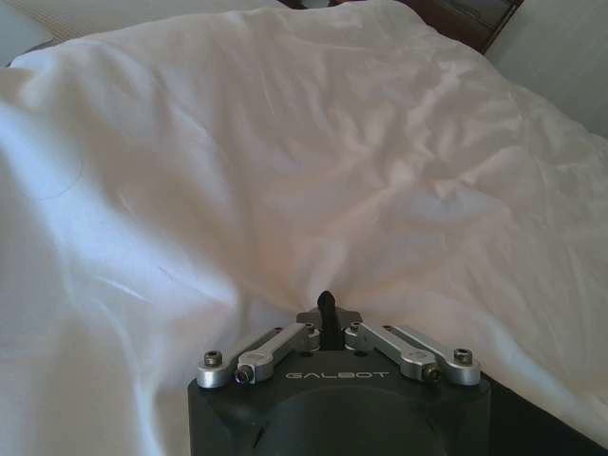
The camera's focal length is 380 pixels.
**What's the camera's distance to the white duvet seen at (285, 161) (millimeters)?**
295mm

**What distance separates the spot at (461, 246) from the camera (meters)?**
0.314m

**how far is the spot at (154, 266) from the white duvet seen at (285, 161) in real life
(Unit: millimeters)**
151mm

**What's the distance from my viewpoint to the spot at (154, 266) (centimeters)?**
17.4cm

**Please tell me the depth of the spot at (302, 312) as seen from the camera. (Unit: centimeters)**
20.5cm

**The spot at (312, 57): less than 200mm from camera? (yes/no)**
no

